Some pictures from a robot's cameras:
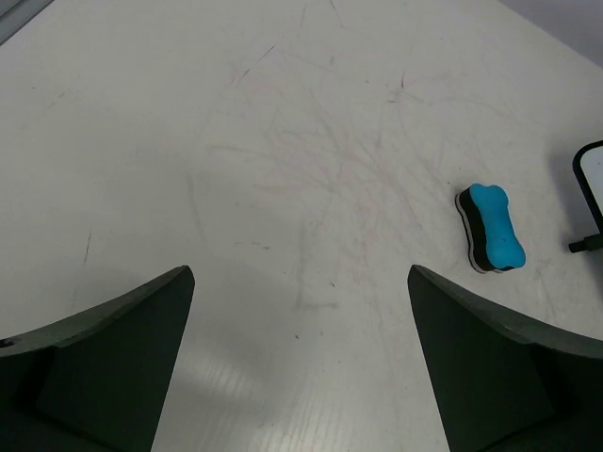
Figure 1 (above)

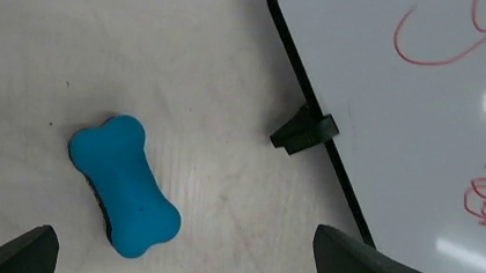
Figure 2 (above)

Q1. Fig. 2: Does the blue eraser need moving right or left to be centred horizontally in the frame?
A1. right

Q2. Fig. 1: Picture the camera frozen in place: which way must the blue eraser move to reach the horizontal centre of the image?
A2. left

